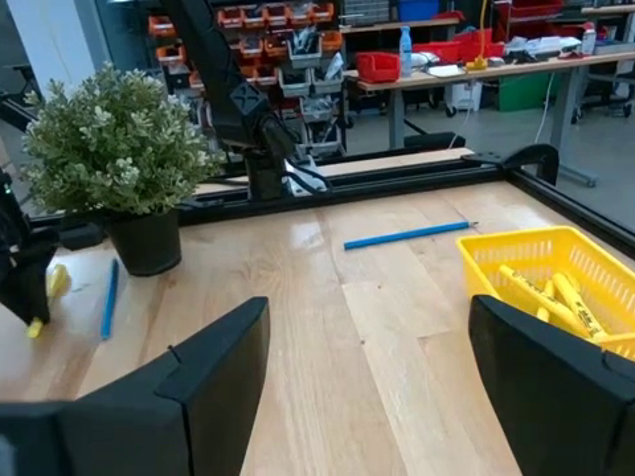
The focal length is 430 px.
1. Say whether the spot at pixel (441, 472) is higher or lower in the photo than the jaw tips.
lower
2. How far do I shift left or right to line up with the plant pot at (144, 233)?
8.2 inches to the left
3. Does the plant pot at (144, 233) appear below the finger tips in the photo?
no
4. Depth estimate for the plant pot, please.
18.0 inches
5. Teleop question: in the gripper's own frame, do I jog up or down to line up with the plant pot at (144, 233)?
down
